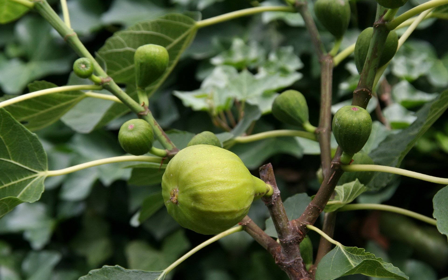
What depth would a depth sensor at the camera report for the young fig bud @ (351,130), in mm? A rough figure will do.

It's 330 mm away.

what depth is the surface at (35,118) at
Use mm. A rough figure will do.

It's roughly 465 mm from the lens.

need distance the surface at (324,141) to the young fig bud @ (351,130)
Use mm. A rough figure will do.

That's roughly 90 mm.

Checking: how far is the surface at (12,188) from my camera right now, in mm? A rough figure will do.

Roughly 400 mm.

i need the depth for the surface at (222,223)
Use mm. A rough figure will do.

The camera is 326 mm from the surface at (222,223).

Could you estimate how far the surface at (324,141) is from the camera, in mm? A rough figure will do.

The depth is 420 mm.

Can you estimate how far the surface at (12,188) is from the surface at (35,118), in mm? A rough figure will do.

I get 83 mm.

